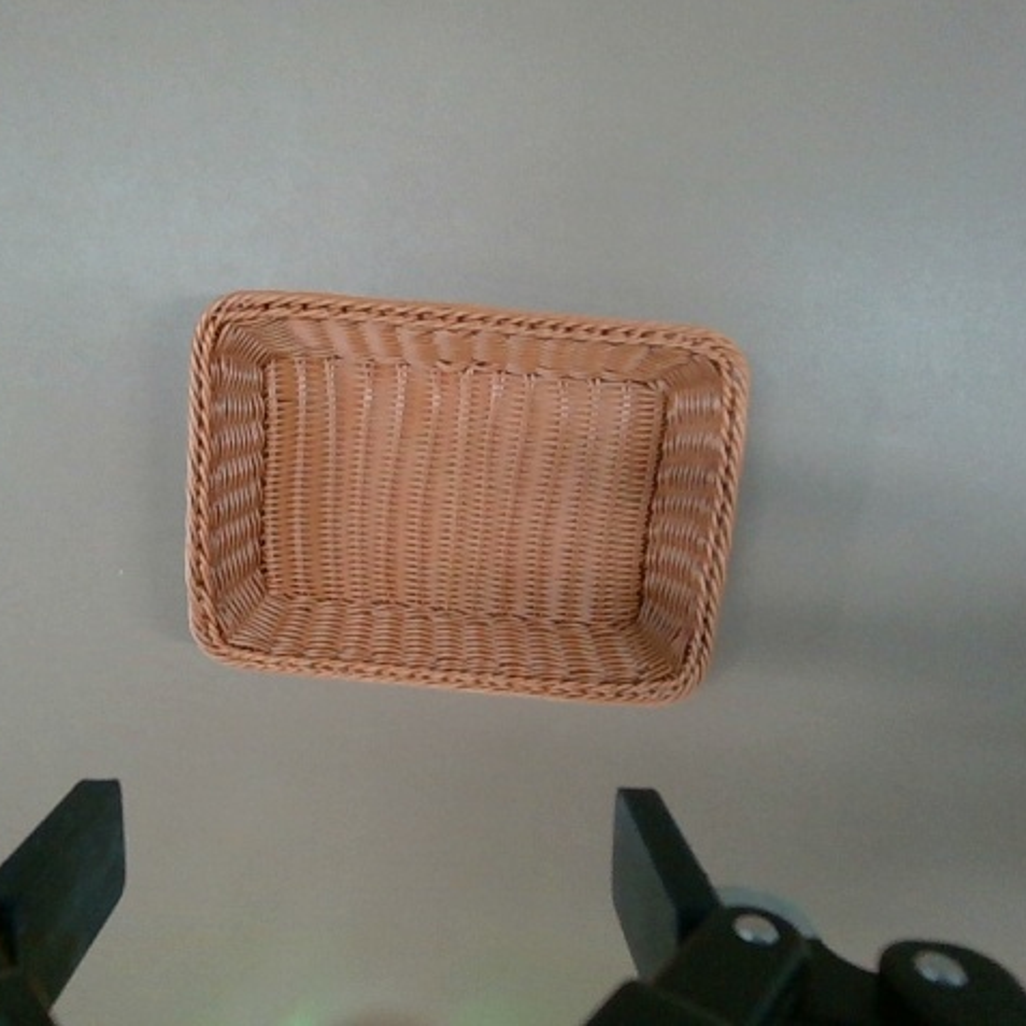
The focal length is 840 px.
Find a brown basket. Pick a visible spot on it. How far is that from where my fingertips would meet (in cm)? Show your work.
Where the fingertips would meet: pixel (369, 834), depth ≈ 16.4 cm
Brown basket: pixel (461, 497), depth ≈ 58.9 cm
Forward = object depth − fingertip depth = 58.9 − 16.4 = 42.5 cm
Right of the fingertips ≈ 3.8 cm
Down from the fingertips ≈ -7.7 cm
Straight-line distance = √(forward² + right² + down²) = √(42.5² + 3.8² + (-7.7)²) = 43.4 cm
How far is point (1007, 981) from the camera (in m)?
0.096
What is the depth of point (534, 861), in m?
0.646
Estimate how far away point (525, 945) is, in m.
0.661
